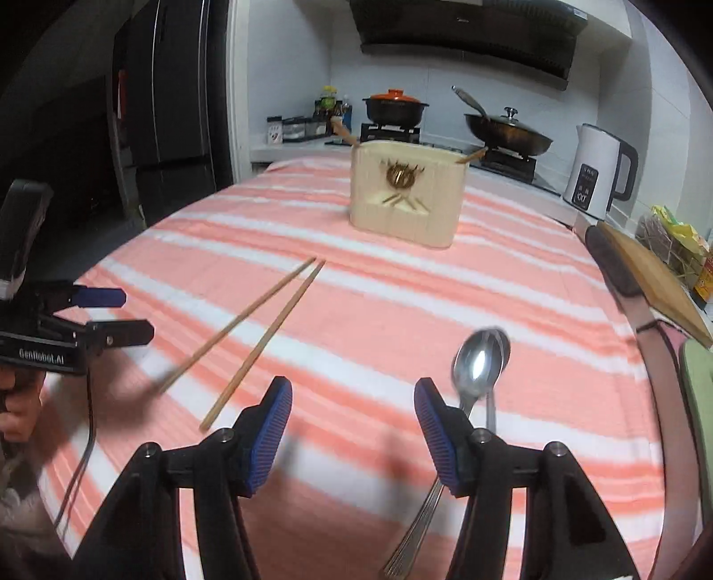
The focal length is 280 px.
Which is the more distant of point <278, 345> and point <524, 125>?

Point <524, 125>

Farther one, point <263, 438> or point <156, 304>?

Point <156, 304>

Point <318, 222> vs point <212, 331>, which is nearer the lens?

Point <212, 331>

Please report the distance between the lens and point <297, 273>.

300 millimeters

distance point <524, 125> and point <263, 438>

987 millimeters

